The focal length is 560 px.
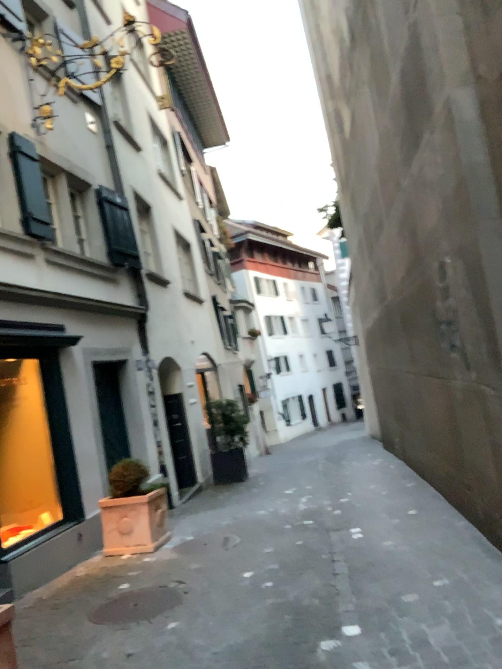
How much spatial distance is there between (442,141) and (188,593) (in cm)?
354

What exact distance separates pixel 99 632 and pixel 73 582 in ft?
4.65

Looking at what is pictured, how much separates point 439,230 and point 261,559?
2961 millimetres

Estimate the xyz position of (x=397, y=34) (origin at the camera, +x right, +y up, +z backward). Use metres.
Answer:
(1.12, 2.22, -4.24)

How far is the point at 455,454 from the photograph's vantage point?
15.0ft

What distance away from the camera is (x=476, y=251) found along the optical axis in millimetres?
3117

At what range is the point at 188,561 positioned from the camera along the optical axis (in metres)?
4.95

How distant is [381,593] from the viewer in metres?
3.50

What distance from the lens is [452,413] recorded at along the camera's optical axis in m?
4.53

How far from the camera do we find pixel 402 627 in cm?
298

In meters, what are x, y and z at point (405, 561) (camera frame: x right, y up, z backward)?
(1.11, -1.67, -3.99)

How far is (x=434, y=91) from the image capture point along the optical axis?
133 inches

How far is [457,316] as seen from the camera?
149 inches

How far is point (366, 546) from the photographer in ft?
14.9

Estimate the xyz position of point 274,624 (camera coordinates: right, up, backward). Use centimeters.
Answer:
(15, -175, -330)
